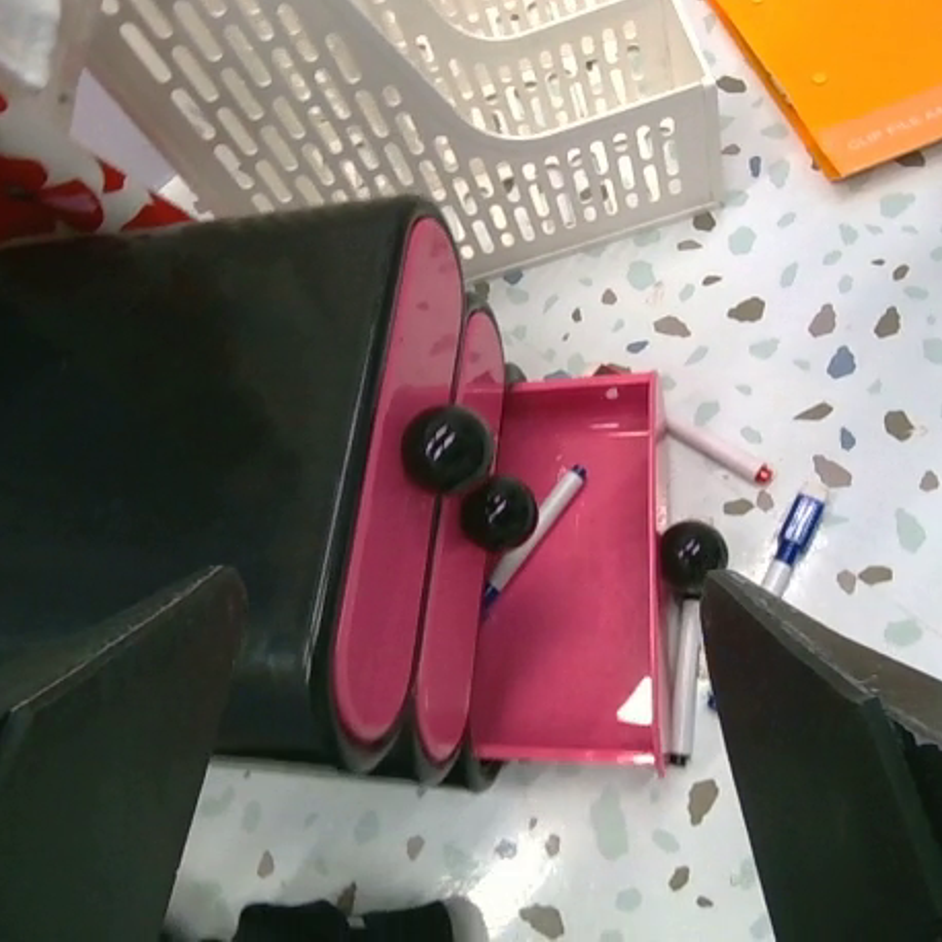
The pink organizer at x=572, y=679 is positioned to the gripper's right.
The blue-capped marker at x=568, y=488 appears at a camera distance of 383 mm.
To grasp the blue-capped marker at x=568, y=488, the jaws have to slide right.
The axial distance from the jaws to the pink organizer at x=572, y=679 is 81 mm.
